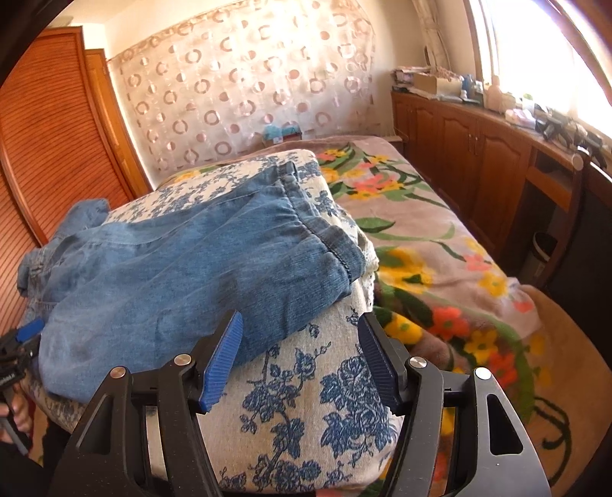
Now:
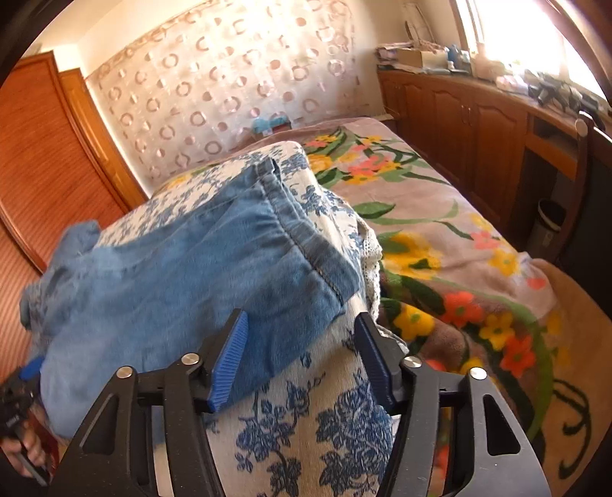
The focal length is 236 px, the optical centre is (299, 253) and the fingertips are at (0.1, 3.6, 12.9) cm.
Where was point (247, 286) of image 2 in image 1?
[267, 263]
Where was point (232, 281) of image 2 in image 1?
[253, 259]
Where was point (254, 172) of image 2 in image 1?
[276, 172]
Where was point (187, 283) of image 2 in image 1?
[208, 259]
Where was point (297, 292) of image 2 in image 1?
[313, 266]
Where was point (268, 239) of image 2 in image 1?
[287, 228]
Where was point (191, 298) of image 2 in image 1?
[212, 271]
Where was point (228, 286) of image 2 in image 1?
[250, 262]
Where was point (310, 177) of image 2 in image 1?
[323, 184]
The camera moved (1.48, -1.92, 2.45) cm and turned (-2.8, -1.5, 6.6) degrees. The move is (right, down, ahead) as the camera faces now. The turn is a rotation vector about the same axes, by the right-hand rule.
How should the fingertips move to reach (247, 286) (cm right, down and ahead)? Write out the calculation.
In image 1: (267, 263)
Lens distortion: small
With the camera's turn undone = (267, 263) rotated by (2.8, 1.5, -6.6) degrees = (274, 255)
Disparity in y = 255 - 286 = -31 px
Pixels from centre = 255 - 253 = 2 px
Depth = (focal length * move down - pixels from centre * move ahead) / disparity = (236 * (-1.92) - 2 * 2.45) / (-31) = (-453.12 - 4.9) / (-31) = -458.02 / (-31) = 14.8 cm
Right of the camera = (x - centre x) * depth / focal length = (247 - 299) * 14.8 / 236 = -3.3 cm
Down from the camera = (y - centre y) * depth / focal length = (286 - 253) * 14.8 / 236 = 2.1 cm
Offset = (right, down, depth) - fingertips = (-3.3, 2.1, 14.8) - (0.1, 3.6, 12.9) = (-3.4, -1.5, 1.9) cm
Between the fingers? no
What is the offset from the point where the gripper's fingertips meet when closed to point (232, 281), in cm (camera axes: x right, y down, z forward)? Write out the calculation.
In image 1: (253, 259)
Lens distortion: small
With the camera's turn undone = (253, 259) rotated by (2.8, 1.5, -6.6) degrees = (260, 252)
Disparity in y = 252 - 281 = -29 px
Pixels from centre = 252 - 253 = -1 px
Depth = (focal length * move down - pixels from centre * move ahead) / disparity = (236 * (-1.92) - (-1) * 2.45) / (-29) = (-453.12 - (-2.45)) / (-29) = -450.67 / (-29) = 15.5 cm
Right of the camera: about -4.6 cm
Down from the camera: about 1.9 cm
Offset = (right, down, depth) - fingertips = (-4.6, 1.9, 15.5) - (0.1, 3.6, 12.9) = (-4.7, -1.7, 2.6) cm
Between the fingers? no
